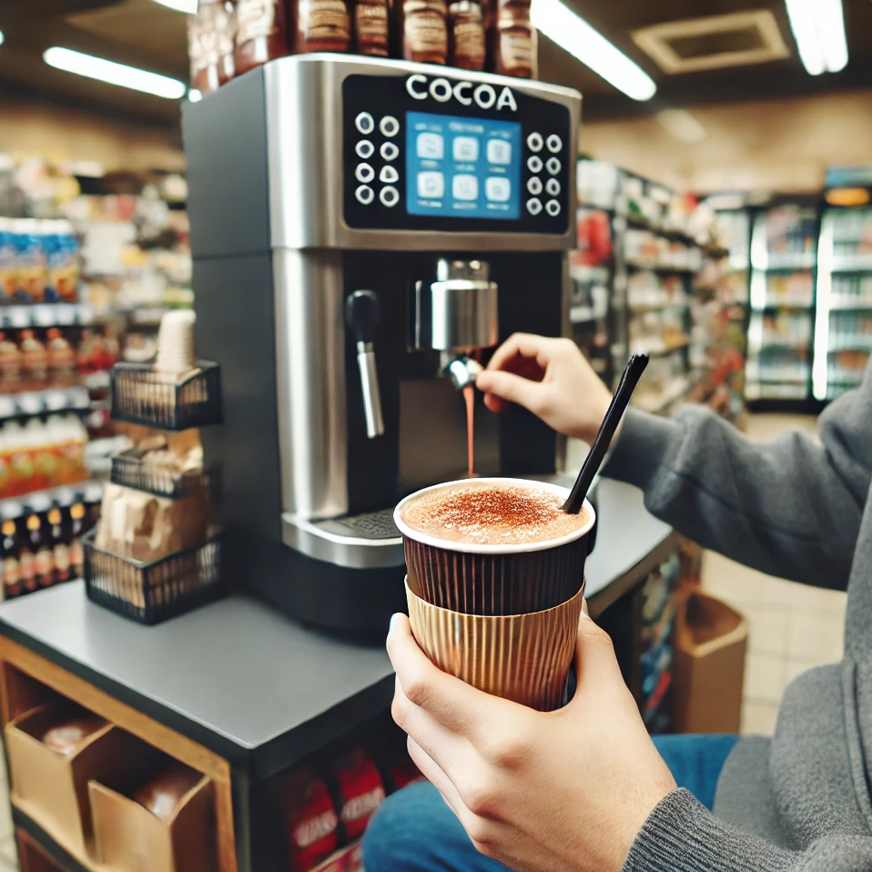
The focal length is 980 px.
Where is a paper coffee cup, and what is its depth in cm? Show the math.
Position in the image: (494, 562)
Endpoints: (405, 561), (584, 563)
Size in pixels = √((584 − 405)² + (563 − 561)²) = 179 px
Physical size ≈ 9.2 cm
Distance from the camera = focal length × physical size ÷ size in pixels = 980 × 9.2 ÷ 179 = 50.4 cm
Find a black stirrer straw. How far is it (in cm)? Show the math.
Position in the image: (607, 431)
Endpoints: (568, 513), (641, 353)
Size in pixels = √((641 − 568)² + (513 − 353)²) = 176 px
Physical size ≈ 9.7 cm
Distance from the camera = focal length × physical size ÷ size in pixels = 980 × 9.7 ÷ 176 = 54.0 cm
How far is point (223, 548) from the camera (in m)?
0.874
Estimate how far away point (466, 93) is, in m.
0.797
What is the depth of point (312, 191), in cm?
74.1
